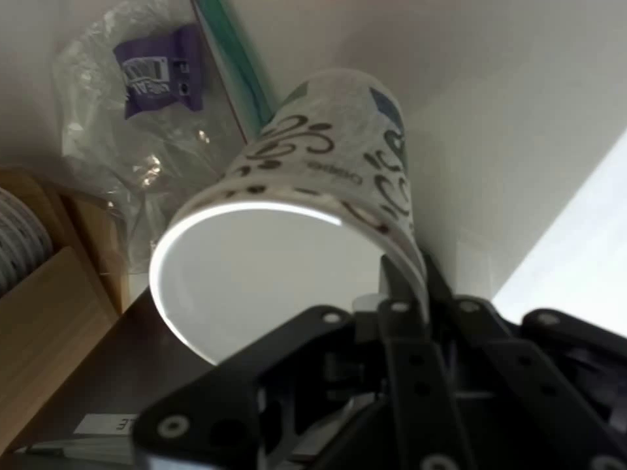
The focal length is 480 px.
### Compared with the spot at x=459, y=252, is the spot at x=579, y=405 closer to the camera? (Y/N)
Y

### What's the z-distance of the spot at x=52, y=234 from the camera (cm)? Roughly is fine.
36 cm

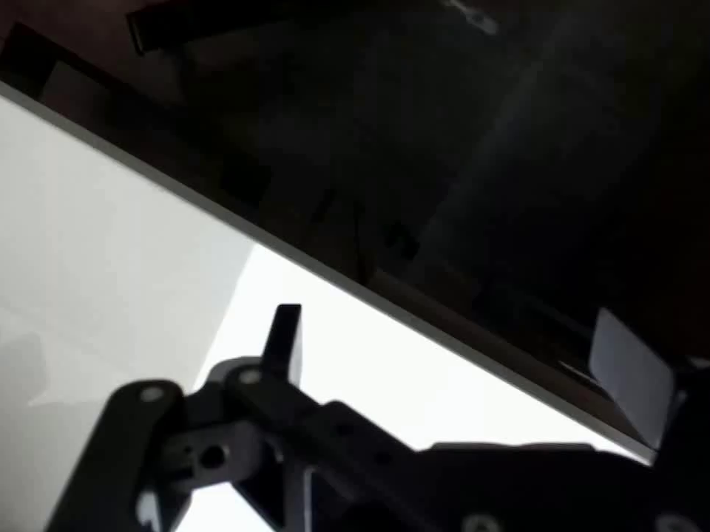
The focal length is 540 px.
### Compared with the spot at x=492, y=36, is the spot at x=291, y=423 closer to the camera? (Y/N)
Y

### What's the z-distance of the spot at x=442, y=499 from the camera (cm)? Roughly is fine.
7 cm

